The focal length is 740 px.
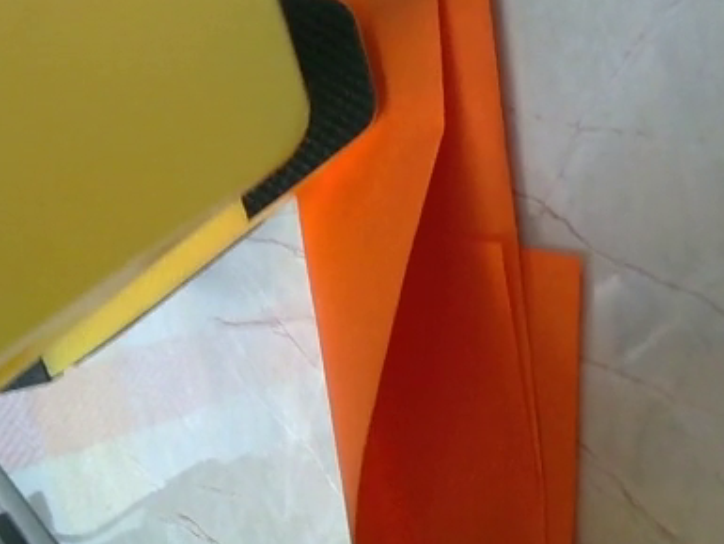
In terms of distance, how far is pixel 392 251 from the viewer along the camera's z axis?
9.3 centimetres

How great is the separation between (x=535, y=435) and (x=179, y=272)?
50mm

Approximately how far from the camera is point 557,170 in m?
0.08

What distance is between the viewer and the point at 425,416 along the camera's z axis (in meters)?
0.09

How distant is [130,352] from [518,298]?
146 millimetres

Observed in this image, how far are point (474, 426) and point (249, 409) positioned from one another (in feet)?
0.24

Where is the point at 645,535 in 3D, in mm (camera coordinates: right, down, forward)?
(31, 28, 76)

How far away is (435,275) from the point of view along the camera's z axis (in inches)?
3.50

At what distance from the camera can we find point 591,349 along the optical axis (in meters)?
0.08

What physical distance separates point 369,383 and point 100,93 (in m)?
0.06

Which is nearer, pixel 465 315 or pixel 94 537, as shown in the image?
pixel 465 315

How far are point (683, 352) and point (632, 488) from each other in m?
0.02

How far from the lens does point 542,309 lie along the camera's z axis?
0.08m

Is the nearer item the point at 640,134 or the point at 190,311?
the point at 640,134

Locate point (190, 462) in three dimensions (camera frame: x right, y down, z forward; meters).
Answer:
(-0.043, 0.048, 0.185)

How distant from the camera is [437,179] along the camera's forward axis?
0.09m

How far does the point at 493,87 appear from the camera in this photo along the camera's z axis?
79 millimetres

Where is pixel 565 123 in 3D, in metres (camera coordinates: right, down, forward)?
(0.021, -0.015, 0.075)

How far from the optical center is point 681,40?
0.06 m

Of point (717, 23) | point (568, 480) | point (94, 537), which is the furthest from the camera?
point (94, 537)

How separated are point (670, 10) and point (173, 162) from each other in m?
0.04

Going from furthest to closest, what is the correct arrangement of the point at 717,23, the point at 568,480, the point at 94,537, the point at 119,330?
the point at 94,537 → the point at 119,330 → the point at 568,480 → the point at 717,23

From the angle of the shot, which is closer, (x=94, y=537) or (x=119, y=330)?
(x=119, y=330)
